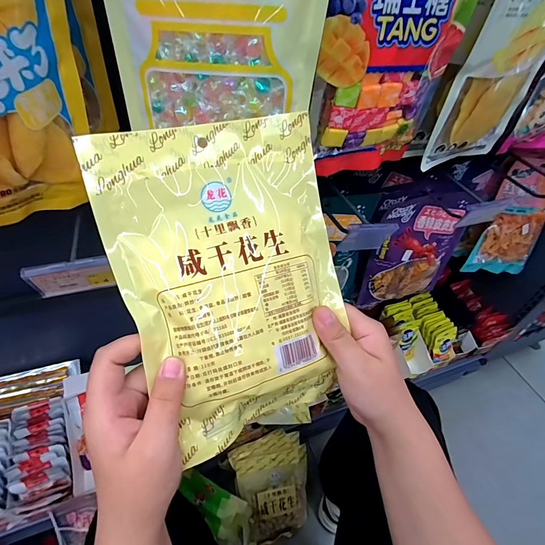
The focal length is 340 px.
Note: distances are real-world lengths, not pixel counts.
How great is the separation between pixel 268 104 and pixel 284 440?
71.8 cm

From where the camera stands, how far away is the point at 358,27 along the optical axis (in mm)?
284

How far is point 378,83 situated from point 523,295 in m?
0.807

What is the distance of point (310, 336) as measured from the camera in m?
0.268

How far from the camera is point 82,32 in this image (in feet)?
1.016

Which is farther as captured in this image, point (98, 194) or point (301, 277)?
point (301, 277)

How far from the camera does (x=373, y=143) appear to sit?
38.6 cm

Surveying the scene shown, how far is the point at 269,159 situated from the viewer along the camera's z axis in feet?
0.892

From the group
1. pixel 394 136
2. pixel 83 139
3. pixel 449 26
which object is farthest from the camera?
pixel 394 136

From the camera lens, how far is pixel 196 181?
255 mm

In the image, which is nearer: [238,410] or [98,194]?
[98,194]

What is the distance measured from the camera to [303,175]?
0.919 ft

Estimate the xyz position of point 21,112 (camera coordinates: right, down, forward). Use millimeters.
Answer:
(-190, -121, 254)

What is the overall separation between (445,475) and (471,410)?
1.010m

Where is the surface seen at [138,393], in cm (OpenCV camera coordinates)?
(-9.5, 8.5, 23.7)

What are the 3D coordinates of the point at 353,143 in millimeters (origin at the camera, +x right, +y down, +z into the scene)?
(89, -143, 373)

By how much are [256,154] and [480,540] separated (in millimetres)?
364

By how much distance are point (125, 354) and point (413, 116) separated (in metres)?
0.376

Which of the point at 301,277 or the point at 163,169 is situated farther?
the point at 301,277

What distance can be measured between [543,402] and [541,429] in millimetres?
89

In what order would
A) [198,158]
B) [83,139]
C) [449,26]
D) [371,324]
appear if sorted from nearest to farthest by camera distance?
[83,139] → [198,158] → [371,324] → [449,26]

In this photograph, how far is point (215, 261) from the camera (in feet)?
0.810

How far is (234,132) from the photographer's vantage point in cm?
26.2
